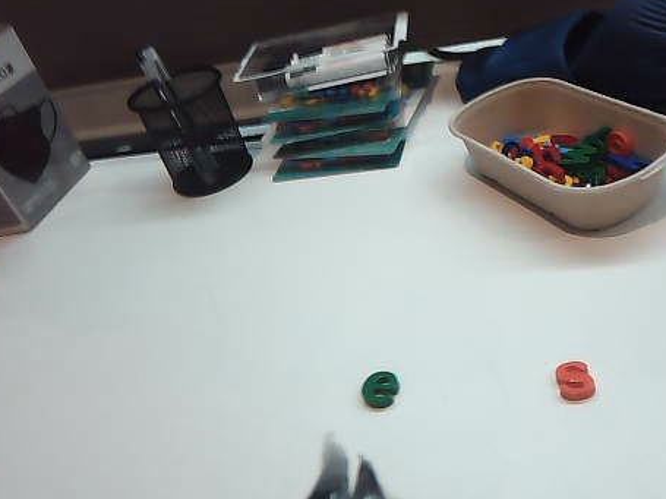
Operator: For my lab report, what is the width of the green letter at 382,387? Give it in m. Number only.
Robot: 0.023
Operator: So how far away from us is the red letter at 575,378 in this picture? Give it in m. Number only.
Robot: 0.377
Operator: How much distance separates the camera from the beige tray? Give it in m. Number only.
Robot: 0.448
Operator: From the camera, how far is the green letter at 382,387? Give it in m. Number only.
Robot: 0.402
